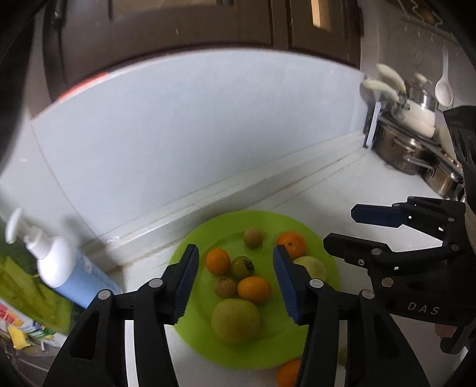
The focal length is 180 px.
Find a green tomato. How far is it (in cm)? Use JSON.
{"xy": [242, 267], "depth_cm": 20.4}
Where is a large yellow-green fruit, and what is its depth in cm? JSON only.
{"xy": [236, 320], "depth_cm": 14.5}
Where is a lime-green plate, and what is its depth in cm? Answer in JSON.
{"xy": [208, 229], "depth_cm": 26.4}
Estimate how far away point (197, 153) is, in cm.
22.8
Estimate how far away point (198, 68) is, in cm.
16.0
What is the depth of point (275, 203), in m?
0.322
